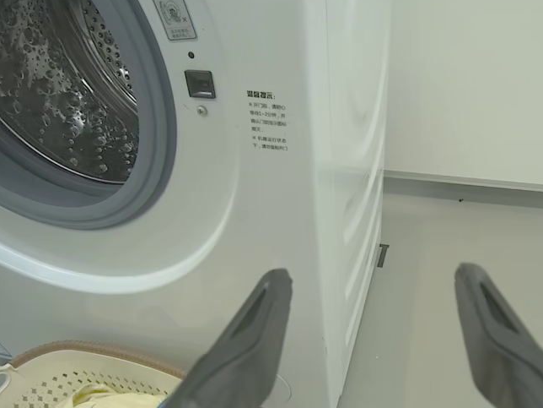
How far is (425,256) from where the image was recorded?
2.779 ft

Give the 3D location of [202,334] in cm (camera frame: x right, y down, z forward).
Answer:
(-7.8, 15.3, 51.6)

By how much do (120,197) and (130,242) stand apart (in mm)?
62

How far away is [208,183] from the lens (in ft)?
1.346

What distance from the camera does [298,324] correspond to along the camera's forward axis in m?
0.449

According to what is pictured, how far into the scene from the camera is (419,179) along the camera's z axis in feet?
3.332

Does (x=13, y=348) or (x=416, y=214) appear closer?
(x=13, y=348)

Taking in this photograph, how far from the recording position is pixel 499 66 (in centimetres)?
80.7

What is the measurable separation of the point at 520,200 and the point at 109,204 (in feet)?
3.087

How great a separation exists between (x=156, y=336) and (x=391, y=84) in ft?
2.236

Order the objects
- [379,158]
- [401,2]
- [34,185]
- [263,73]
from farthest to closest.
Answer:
1. [401,2]
2. [379,158]
3. [34,185]
4. [263,73]

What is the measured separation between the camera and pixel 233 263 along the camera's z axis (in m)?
0.431

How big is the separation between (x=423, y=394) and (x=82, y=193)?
0.513 meters

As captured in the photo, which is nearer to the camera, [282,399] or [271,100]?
[271,100]

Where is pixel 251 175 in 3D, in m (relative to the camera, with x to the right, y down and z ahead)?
(-0.015, -0.023, 0.366)

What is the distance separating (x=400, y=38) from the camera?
851 millimetres

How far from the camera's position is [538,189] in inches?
35.87

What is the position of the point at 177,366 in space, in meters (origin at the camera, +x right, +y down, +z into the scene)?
(-0.118, 0.208, 0.572)

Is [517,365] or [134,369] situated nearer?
[517,365]

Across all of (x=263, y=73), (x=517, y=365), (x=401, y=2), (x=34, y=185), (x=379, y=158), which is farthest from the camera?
(x=401, y=2)

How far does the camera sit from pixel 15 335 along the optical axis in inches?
26.36

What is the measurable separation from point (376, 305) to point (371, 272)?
0.069 metres

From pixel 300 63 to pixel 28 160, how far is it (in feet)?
1.236
